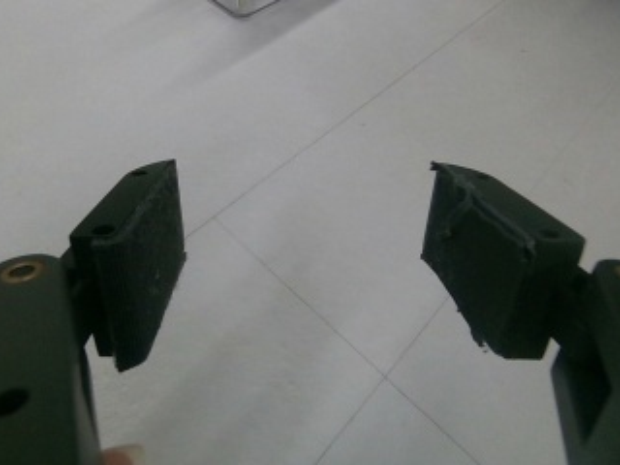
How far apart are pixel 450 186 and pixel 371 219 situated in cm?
8.5

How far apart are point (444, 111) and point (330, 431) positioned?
0.176 m

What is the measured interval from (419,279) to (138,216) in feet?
0.416

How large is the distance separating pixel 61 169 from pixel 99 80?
5.9 centimetres

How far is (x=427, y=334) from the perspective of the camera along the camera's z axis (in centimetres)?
16.7

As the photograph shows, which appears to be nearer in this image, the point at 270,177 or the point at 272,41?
the point at 270,177

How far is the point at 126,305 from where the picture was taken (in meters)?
0.079

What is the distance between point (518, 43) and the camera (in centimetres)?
28.1

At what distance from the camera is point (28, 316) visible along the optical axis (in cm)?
6.3

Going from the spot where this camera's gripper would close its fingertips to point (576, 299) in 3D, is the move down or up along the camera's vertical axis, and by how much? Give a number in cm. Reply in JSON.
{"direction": "down", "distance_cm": 1.7}

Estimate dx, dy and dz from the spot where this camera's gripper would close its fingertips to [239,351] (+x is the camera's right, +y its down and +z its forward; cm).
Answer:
(-2.2, 4.8, 4.3)

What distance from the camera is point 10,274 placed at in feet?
0.240

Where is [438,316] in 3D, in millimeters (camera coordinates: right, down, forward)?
(51, 33, 171)

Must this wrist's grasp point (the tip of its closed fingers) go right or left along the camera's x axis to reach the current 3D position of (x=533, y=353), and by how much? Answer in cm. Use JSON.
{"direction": "right", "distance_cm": 4.9}

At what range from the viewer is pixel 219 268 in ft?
0.544

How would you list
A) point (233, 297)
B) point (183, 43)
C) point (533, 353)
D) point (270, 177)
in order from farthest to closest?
point (183, 43), point (270, 177), point (233, 297), point (533, 353)

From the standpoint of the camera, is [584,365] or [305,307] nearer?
[584,365]

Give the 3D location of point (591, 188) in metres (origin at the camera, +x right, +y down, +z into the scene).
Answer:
(0.142, -0.022, 0.223)

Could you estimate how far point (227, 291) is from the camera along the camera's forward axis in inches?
6.36

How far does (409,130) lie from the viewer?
224 mm

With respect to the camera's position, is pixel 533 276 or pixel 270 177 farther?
pixel 270 177

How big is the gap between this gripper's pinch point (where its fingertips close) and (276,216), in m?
0.076

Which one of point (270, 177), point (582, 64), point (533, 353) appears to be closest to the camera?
point (533, 353)

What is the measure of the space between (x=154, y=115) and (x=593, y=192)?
223 millimetres

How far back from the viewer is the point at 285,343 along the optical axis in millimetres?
155

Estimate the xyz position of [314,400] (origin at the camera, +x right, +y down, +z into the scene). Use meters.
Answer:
(0.001, 0.058, 0.147)

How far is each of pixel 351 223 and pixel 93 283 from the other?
0.413 ft
